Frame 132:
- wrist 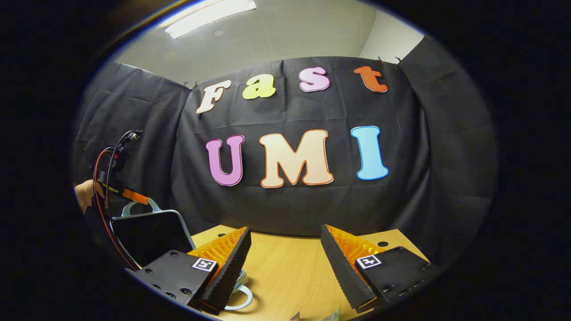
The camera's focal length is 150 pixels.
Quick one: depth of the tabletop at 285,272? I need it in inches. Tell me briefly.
15.5 inches, roughly.
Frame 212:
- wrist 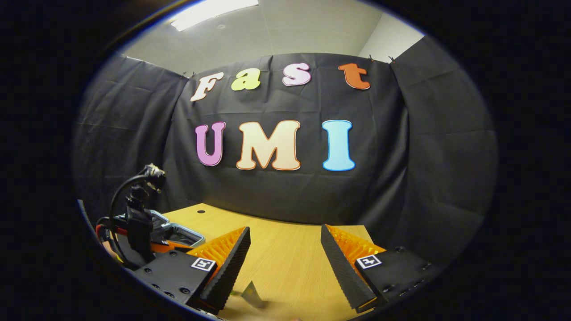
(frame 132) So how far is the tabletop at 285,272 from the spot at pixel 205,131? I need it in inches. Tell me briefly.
Close to 39.5 inches.
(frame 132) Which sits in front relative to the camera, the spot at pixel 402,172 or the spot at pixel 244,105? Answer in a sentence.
The spot at pixel 402,172 is closer.
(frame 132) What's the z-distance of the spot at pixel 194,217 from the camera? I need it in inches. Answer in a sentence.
The spot at pixel 194,217 sits about 31.4 inches away.
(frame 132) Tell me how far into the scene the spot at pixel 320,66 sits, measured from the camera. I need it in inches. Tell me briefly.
Estimated at 29.6 inches.
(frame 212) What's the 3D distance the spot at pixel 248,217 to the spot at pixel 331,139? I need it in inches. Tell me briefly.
Looks like 27.7 inches.
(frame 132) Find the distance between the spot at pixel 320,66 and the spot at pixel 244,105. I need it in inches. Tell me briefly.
Approximately 24.1 inches.
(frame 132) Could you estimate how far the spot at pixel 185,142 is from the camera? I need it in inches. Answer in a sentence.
It's 33.5 inches away.
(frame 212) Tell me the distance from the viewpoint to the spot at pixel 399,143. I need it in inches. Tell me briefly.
Roughly 25.0 inches from the viewpoint.
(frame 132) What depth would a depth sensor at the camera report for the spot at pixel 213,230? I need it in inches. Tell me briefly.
Around 28.3 inches.
